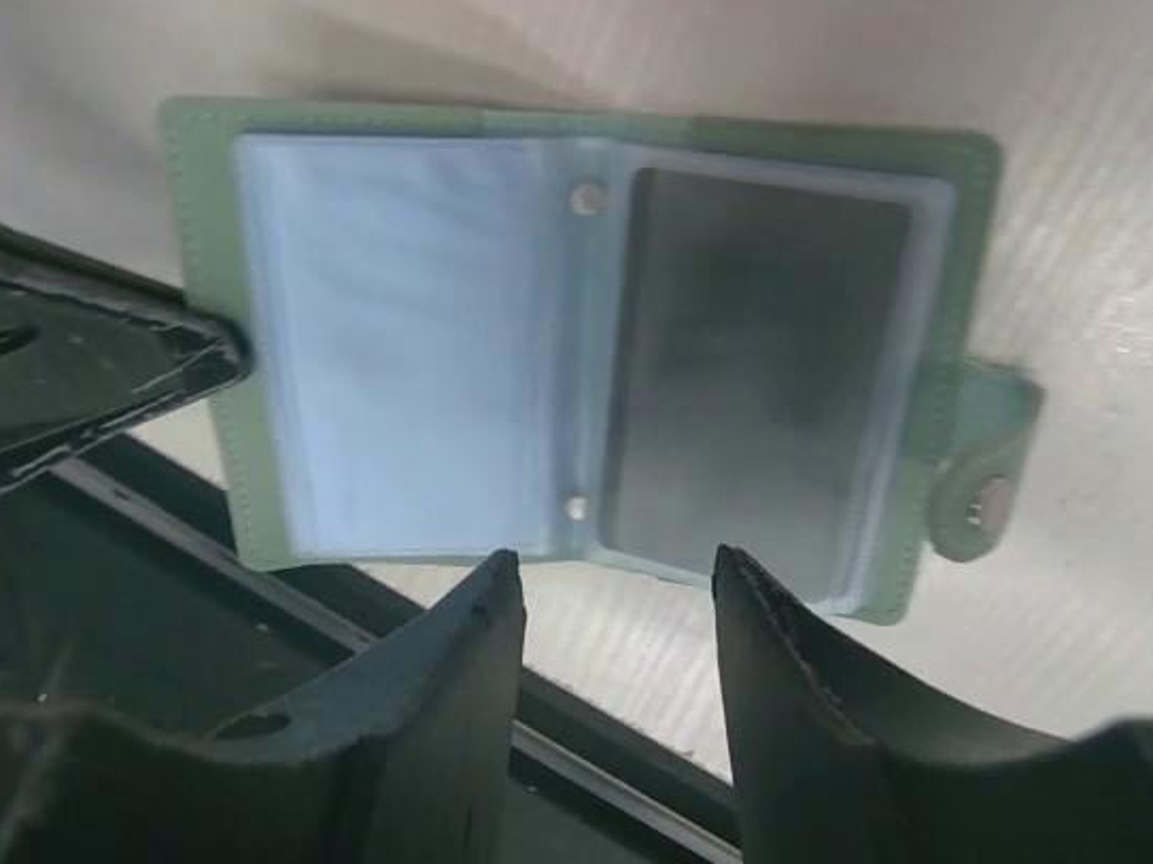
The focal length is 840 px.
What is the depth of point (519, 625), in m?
0.135
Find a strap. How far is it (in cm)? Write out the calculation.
Position in the image: (999, 402)
Edge pixels: (959, 561), (1006, 367)
Size in pixels = sqrt((1006 - 959)^2 + (561 - 367)^2) = 200 px
Real size: about 4.4 cm
Distance = focal length * real size / size in pixels = 840 * 4.4 / 200 = 18.5 cm
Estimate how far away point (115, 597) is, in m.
0.260
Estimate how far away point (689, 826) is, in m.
0.243
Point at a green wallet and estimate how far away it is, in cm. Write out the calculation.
Position in the image: (604, 338)
Edge pixels: (249, 339), (1031, 383)
Size in pixels = sqrt((1031 - 249)^2 + (383 - 339)^2) = 783 px
Real size: about 15.8 cm
Distance = focal length * real size / size in pixels = 840 * 15.8 / 783 = 17.0 cm
